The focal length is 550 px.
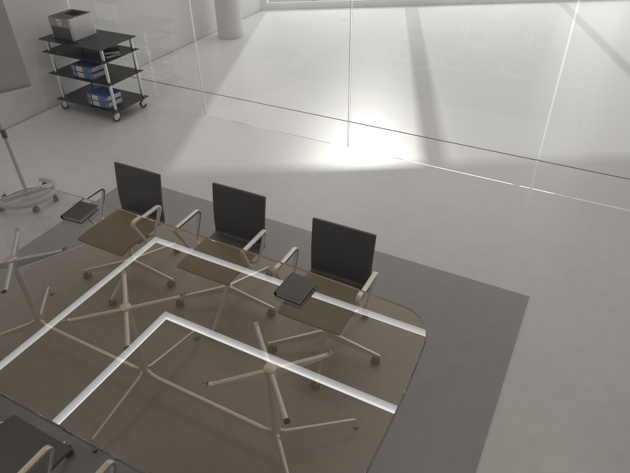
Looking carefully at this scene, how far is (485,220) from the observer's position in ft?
15.5

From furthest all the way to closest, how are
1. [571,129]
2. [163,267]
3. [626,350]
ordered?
[571,129] > [626,350] > [163,267]

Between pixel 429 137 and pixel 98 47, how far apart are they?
12.2ft

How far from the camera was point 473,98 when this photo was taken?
490cm

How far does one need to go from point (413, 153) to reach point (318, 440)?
378cm

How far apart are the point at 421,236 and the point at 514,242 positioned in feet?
2.44

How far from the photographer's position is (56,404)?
2411 millimetres

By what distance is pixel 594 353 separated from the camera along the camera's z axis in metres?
3.52

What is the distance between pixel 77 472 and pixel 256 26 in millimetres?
4338

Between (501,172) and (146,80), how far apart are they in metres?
4.32

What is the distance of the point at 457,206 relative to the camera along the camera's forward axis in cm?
489

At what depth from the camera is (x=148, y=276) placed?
3.09m

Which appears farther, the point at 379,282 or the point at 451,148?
the point at 451,148

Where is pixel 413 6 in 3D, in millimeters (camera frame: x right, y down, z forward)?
(846, -1982, 4706)

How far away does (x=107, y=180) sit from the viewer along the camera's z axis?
5366mm

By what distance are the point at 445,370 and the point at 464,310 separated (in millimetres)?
575

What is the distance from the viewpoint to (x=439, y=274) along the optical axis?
4.15m

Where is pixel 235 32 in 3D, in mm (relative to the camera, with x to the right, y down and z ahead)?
(-825, -2129, 5696)

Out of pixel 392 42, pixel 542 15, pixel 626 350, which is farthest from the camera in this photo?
pixel 392 42

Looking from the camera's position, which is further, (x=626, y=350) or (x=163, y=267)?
(x=626, y=350)

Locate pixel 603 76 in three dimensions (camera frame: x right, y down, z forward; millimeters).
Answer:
(2280, -1265, 4307)

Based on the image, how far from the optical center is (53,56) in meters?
6.63
